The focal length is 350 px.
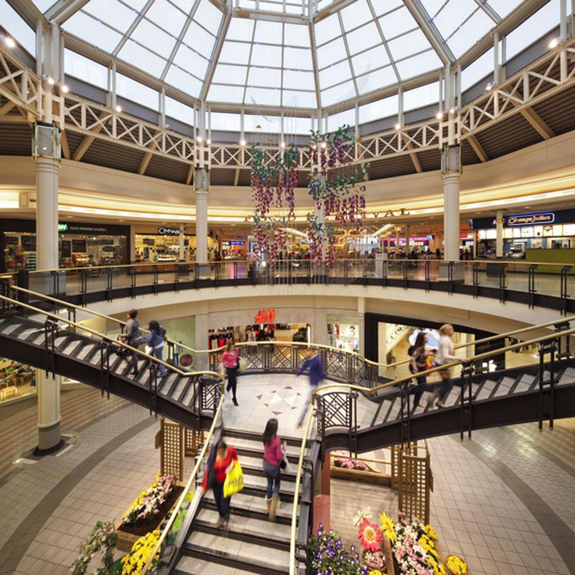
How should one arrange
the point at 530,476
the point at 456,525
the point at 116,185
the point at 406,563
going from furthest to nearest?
the point at 116,185 → the point at 530,476 → the point at 456,525 → the point at 406,563

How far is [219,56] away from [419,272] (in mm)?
14027

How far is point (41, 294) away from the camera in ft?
25.8

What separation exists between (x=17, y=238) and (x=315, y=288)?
51.6 feet

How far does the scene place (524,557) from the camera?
733cm

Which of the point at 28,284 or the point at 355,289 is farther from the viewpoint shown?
the point at 355,289

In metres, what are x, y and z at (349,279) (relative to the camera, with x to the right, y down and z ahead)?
(3.07, -0.38, 17.22)

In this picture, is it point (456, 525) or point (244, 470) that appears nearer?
point (244, 470)

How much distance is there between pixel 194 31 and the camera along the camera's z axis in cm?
1536

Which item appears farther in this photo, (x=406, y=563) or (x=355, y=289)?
(x=355, y=289)

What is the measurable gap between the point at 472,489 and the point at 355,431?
190 inches

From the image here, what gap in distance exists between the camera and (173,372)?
29.7 ft

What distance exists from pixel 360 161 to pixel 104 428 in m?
16.7

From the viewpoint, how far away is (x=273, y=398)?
9422mm

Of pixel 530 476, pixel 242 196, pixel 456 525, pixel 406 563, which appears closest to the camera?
pixel 406 563

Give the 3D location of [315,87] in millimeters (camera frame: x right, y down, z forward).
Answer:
(1525, -10811, 18766)

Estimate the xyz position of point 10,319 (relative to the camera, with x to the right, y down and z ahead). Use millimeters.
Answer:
(-6154, 707, 7715)

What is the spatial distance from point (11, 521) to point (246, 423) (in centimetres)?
616

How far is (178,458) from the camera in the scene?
9664 mm

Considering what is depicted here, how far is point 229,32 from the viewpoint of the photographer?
1608 cm

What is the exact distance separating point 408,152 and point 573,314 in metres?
10.7

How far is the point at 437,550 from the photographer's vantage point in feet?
24.4

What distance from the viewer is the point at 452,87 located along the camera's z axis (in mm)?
14867
